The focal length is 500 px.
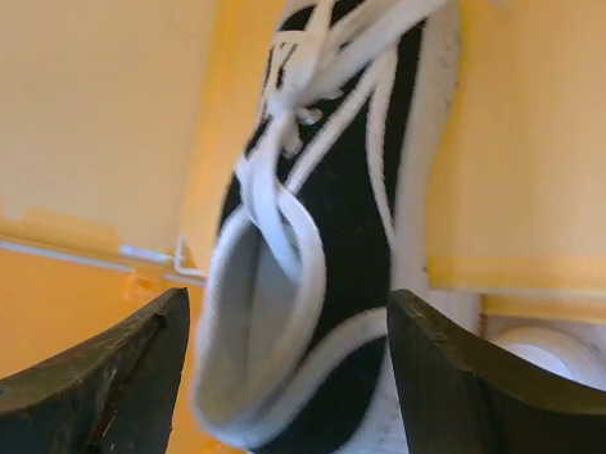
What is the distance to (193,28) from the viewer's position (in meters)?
0.316

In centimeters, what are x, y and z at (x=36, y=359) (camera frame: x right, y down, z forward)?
(-12.3, 6.1, 22.8)

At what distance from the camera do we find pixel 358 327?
0.515 ft

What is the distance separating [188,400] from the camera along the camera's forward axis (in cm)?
30.9

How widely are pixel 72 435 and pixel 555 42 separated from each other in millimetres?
211

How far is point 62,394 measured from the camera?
0.076 meters

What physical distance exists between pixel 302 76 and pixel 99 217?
0.144 metres

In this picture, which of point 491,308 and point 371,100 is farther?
point 491,308

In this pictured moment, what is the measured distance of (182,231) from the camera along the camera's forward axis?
30.3 centimetres

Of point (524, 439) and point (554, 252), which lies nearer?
point (524, 439)

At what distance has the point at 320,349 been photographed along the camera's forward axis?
15.2cm

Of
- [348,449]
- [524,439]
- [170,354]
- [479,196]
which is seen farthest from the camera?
[479,196]

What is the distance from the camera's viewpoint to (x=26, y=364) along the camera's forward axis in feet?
0.734

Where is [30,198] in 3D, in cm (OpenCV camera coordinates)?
(-12.7, -1.3, 23.4)

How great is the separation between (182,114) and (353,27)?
0.154 meters

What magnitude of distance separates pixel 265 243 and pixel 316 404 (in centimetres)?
5.9

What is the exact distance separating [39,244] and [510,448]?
22.8cm

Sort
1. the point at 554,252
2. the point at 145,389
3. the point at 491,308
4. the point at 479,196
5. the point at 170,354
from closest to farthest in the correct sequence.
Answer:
the point at 145,389 < the point at 170,354 < the point at 554,252 < the point at 479,196 < the point at 491,308

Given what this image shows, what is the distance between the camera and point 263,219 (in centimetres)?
16.9

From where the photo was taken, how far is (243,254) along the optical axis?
0.180m

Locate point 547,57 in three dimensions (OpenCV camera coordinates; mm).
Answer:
(97, -67, 199)
